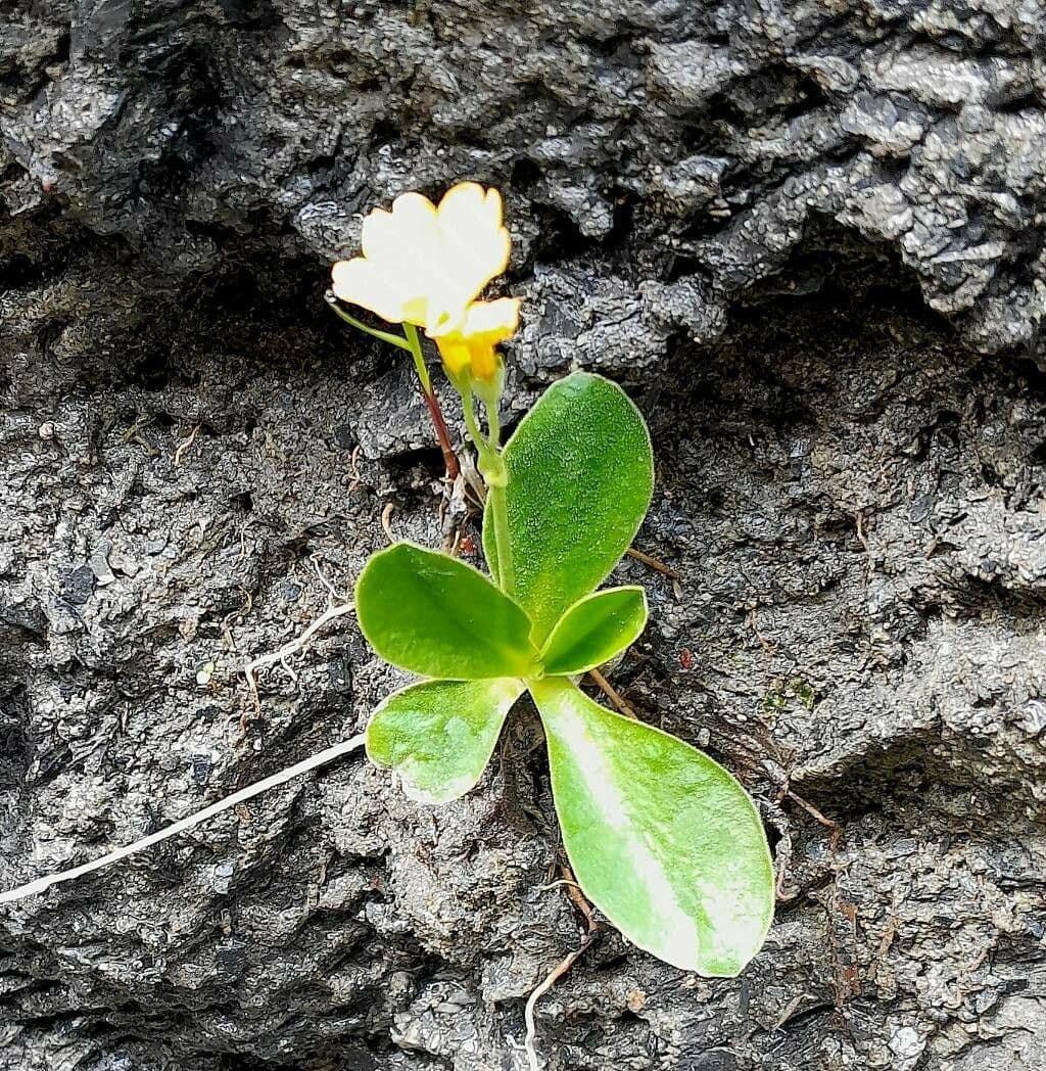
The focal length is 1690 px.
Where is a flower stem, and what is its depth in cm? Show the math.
Pixel: (490, 476)
Edges: (467, 374), (512, 593)
Span in the image = sqrt((512 - 467)^2 + (593 - 374)^2) = 224 px
Real span: about 2.4 cm
Depth = focal length * real span / span in the image = 1690 * 2.4 / 224 = 18.1 cm
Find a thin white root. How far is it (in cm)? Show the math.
Pixel: (290, 650)
Edges: (247, 687), (353, 603)
Span in the image = sqrt((353 - 247)^2 + (687 - 603)^2) = 135 px
Real span: about 1.7 cm
Depth = focal length * real span / span in the image = 1690 * 1.7 / 135 = 21.3 cm
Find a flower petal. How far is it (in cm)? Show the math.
Pixel: (472, 238)
Edges: (469, 182), (475, 295)
Span in the image = sqrt((475 - 469)^2 + (295 - 182)^2) = 113 px
Real span: about 1.1 cm
Depth = focal length * real span / span in the image = 1690 * 1.1 / 113 = 16.5 cm
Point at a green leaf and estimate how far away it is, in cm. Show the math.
Pixel: (657, 835)
Edges: (542, 682), (749, 960)
Span in the image = sqrt((749 - 542)^2 + (960 - 682)^2) = 347 px
Real span: about 3.8 cm
Depth = focal length * real span / span in the image = 1690 * 3.8 / 347 = 18.5 cm
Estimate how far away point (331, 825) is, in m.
0.21
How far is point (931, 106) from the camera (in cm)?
17.4
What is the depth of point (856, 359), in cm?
19.5
